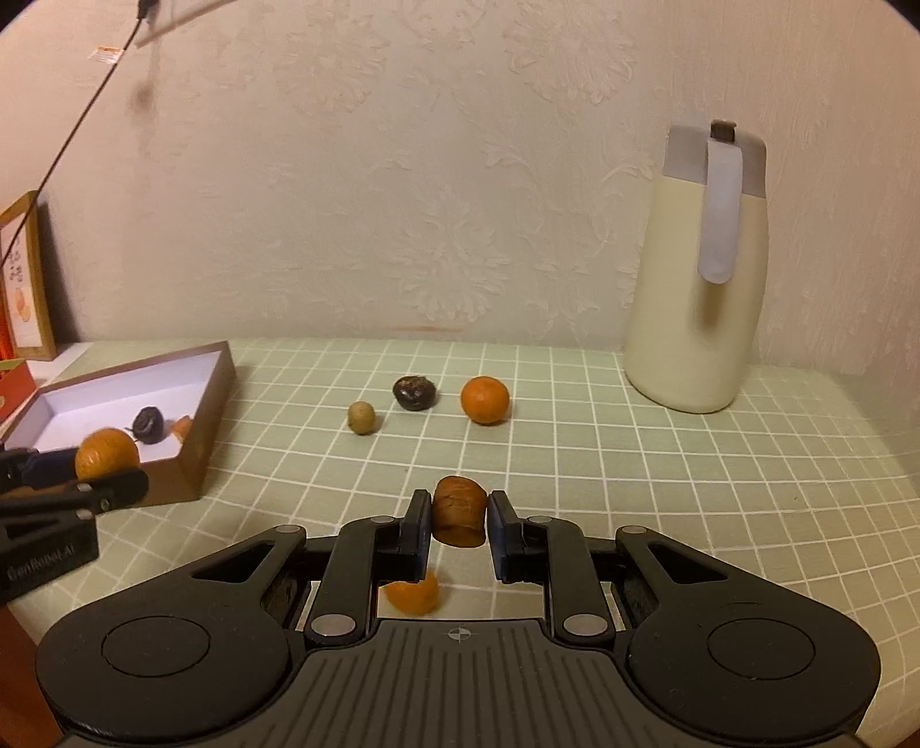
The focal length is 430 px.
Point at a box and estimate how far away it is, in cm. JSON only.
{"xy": [187, 382], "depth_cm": 45.6}
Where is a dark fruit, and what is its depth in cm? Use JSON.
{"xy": [413, 390], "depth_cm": 39.9}
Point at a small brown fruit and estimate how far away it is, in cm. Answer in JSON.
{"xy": [458, 507], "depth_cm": 12.9}
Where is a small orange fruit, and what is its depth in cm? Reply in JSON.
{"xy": [483, 398], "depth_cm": 36.9}
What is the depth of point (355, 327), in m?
0.554
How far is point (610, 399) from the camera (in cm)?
41.2
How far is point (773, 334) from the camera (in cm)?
45.8
